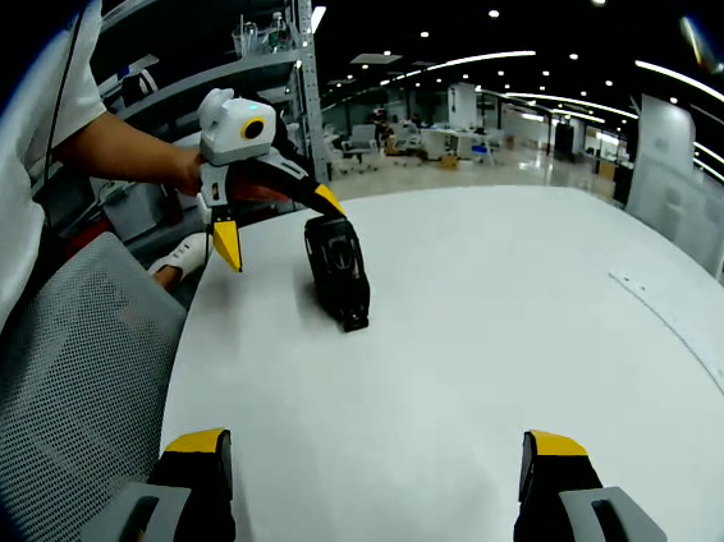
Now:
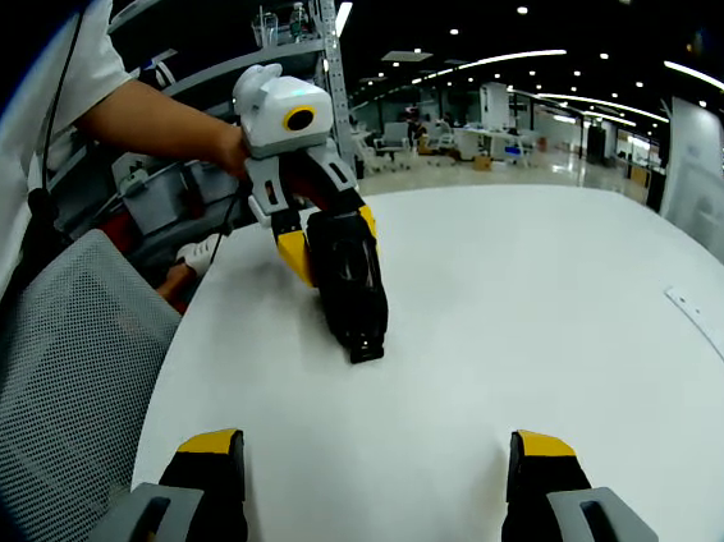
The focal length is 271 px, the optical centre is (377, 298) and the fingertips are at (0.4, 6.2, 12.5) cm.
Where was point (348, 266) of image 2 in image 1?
[342, 258]
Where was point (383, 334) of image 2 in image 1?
[367, 309]
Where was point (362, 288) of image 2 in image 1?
[351, 274]
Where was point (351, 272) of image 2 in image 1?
[344, 263]
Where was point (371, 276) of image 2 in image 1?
[357, 265]
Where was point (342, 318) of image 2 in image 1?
[334, 299]
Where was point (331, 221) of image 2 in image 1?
[326, 225]
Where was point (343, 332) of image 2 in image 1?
[336, 310]
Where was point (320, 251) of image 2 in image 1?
[317, 247]
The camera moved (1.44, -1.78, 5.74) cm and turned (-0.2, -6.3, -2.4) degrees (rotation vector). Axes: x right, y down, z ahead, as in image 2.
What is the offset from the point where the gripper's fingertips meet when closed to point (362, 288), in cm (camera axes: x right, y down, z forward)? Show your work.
Match in image 1: (351, 274)
Lens distortion: small
Without the rotation = (351, 274) rotated by (0.2, 6.3, 2.4) degrees = (382, 273)
Shift in x = 382 - 362 = 20 px
Pixels from centre = 382 - 377 = 5 px
Depth = (focal length · move right - pixels from centre · move ahead) / shift = (271 · 1.44 - 5 · 5.74) / 20 = (390.24 - 28.7) / 20 = 361.54 / 20 = 18.1 cm
Right of the camera = (x - centre x) · depth / focal length = (362 - 377) · 18.1 / 271 = -1.0 cm
Down from the camera = (y - centre y) · depth / focal length = (288 - 298) · 18.1 / 271 = -0.7 cm
From the fingertips = (right, down, depth) - fingertips = (-1.0, -0.7, 18.1) - (0.4, 6.2, 12.5) = (-1.4, -6.9, 5.6) cm
Between the fingers? no
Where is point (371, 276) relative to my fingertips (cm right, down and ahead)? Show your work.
Match in image 1: (357, 265)
Lens distortion: small
Without the rotation = (357, 265) rotated by (0.2, 6.3, 2.4) degrees = (388, 264)
Shift in x = 388 - 371 = 17 px
Pixels from centre = 388 - 377 = 11 px
Depth = (focal length · move right - pixels from centre · move ahead) / shift = (271 · 1.44 - 11 · 5.74) / 17 = (390.24 - 63.14) / 17 = 327.1 / 17 = 19.2 cm
Right of the camera = (x - centre x) · depth / focal length = (371 - 377) · 19.2 / 271 = -0.4 cm
Down from the camera = (y - centre y) · depth / focal length = (276 - 298) · 19.2 / 271 = -1.6 cm
From the fingertips = (right, down, depth) - fingertips = (-0.4, -1.6, 19.2) - (0.4, 6.2, 12.5) = (-0.8, -7.8, 6.7) cm
Between the fingers? no
